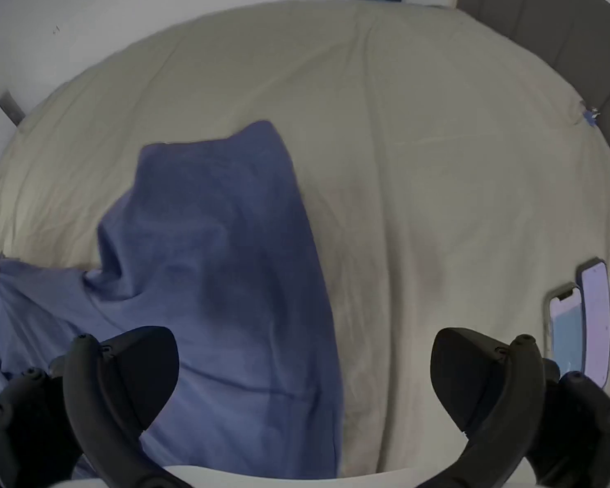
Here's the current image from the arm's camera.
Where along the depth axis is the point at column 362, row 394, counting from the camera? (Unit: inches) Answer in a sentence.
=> Seen from the camera, the point at column 362, row 394 lies at a depth of 4.8 inches.
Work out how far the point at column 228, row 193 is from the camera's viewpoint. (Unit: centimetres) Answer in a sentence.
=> The point at column 228, row 193 lies at roughly 16.5 centimetres from the camera.
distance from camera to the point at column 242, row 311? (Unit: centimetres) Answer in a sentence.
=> The point at column 242, row 311 lies at roughly 13.8 centimetres from the camera.
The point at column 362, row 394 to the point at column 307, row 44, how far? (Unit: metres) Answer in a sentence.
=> The distance from the point at column 362, row 394 to the point at column 307, row 44 is 0.397 metres.
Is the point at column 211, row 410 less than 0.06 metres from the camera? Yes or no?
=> No.
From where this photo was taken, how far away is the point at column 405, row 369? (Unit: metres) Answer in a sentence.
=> The range from the camera to the point at column 405, row 369 is 0.125 metres.
